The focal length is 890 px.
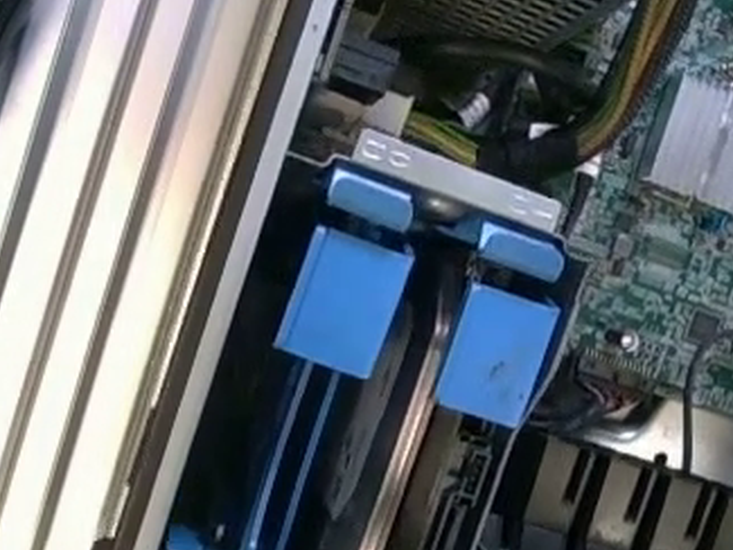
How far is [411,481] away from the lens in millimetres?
187

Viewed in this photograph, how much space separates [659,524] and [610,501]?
0.018 m

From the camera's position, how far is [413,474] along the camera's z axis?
187 millimetres

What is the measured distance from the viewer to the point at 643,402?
13.19 inches

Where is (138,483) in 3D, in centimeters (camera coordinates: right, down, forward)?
(-4.2, 3.8, 16.0)

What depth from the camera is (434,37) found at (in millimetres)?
238

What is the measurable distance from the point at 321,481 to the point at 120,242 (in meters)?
0.147

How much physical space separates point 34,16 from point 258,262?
0.610 ft

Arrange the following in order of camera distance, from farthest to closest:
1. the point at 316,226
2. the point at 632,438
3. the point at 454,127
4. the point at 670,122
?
the point at 632,438, the point at 670,122, the point at 454,127, the point at 316,226

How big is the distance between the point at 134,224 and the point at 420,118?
0.135 meters

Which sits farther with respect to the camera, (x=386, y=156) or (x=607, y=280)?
(x=607, y=280)

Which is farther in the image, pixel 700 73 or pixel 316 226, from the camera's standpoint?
pixel 700 73

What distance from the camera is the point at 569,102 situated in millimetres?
259

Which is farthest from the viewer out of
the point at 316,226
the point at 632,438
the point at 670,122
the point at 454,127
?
the point at 632,438

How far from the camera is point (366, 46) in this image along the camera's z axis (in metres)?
0.192

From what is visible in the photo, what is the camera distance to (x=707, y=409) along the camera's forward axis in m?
0.342

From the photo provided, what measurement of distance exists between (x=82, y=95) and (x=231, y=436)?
0.546ft

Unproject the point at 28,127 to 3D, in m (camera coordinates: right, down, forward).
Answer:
(-0.121, -0.053, 0.322)

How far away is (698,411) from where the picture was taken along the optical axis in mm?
352

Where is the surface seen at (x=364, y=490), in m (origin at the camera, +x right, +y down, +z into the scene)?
(0.000, 0.048, 0.195)

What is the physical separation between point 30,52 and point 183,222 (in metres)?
0.080

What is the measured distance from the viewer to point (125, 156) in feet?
1.072
